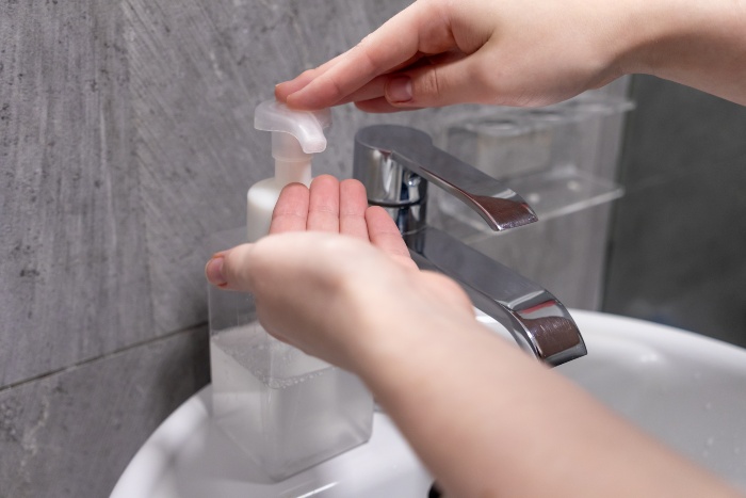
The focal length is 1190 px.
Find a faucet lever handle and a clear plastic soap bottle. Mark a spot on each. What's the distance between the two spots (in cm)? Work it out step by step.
Faucet lever handle: at (434, 172), depth ≈ 54.8 cm
Clear plastic soap bottle: at (266, 367), depth ≈ 54.9 cm
Gap in the image plane ≈ 11.9 cm
Depth gap = 54.9 − 54.8 = 0.1 cm
Straight-line distance = √(gap in the image plane² + depth gap²) = √(11.9² + 0.1²) = 11.9 cm
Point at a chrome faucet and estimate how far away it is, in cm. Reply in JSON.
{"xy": [442, 253], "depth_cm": 56.2}
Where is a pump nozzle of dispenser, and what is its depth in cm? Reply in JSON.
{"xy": [286, 156], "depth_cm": 53.4}
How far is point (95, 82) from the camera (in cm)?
54.5
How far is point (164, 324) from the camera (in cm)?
61.0
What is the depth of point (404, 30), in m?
0.545
